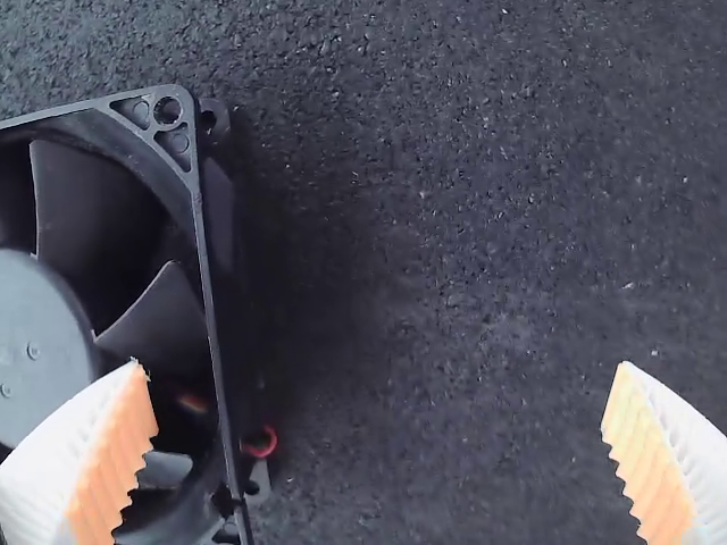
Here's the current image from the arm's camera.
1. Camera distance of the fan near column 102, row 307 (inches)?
4.2
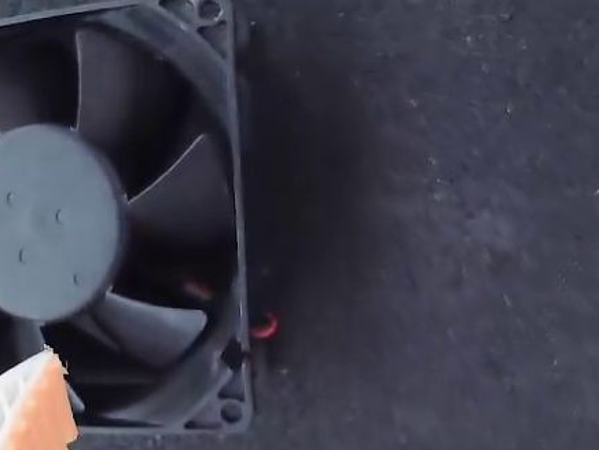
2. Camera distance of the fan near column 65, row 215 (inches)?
6.0
